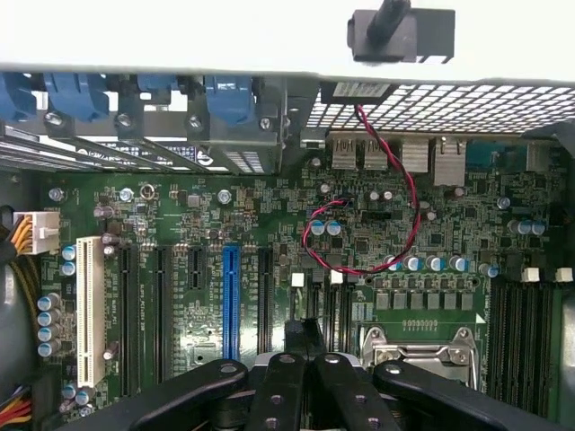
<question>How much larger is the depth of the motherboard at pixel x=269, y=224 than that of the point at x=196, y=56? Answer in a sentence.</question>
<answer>I'd say 6.0 inches.</answer>
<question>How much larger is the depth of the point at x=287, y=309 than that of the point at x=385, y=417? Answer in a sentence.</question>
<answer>I'd say 5.5 inches.</answer>
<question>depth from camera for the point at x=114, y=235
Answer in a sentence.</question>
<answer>The depth is 8.1 inches.</answer>
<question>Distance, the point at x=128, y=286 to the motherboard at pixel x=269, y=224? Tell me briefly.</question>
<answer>Around 3.5 inches, point to point.</answer>
